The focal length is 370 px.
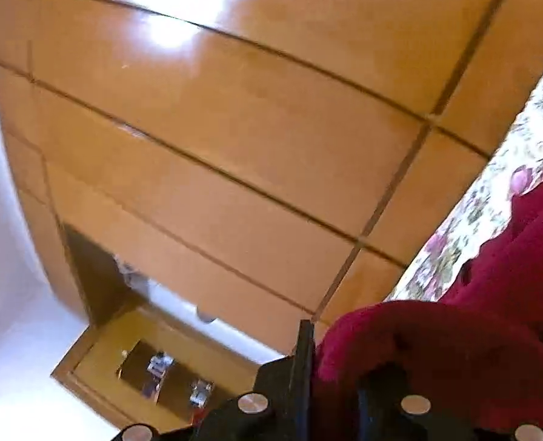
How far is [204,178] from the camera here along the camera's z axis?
1039 millimetres

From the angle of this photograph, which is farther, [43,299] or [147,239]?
[43,299]

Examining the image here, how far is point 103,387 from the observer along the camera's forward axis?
7.608ft

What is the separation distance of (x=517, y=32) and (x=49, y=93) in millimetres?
1369

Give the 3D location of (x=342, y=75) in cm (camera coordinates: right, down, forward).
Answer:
(13.4, -29.3, 70.5)

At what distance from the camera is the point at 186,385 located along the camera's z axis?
7.934 feet

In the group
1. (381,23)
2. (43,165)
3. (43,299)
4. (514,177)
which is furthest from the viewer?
(43,299)

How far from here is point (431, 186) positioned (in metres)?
0.760

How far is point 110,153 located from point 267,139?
1.947 ft

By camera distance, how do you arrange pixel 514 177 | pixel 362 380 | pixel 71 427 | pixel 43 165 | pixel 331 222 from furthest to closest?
pixel 71 427 > pixel 43 165 > pixel 331 222 > pixel 514 177 > pixel 362 380

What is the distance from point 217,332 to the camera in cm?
253.7

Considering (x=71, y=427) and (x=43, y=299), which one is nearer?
(x=71, y=427)

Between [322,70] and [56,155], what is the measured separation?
112.9 cm

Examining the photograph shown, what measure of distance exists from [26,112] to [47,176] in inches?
12.30

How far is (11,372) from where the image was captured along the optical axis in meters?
2.364

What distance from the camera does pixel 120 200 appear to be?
1287mm

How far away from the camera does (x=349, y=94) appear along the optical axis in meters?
0.724

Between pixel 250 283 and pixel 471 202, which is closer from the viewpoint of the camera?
pixel 471 202

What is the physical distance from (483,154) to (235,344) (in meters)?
2.218

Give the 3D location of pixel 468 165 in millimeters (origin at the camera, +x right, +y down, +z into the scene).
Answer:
(399, -120, 686)

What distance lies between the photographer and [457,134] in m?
0.663

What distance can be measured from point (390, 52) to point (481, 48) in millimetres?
172

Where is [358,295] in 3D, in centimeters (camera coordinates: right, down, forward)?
(25.5, 22.2, 106.9)
